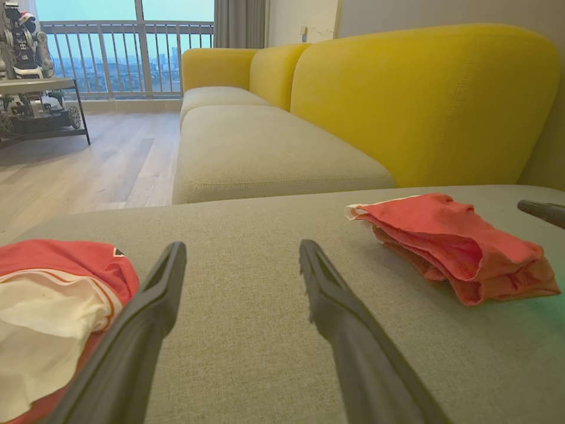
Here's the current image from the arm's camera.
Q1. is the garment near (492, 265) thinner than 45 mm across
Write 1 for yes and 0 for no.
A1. 0

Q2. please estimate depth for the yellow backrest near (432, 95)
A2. 661 mm

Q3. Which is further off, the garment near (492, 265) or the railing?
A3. the railing

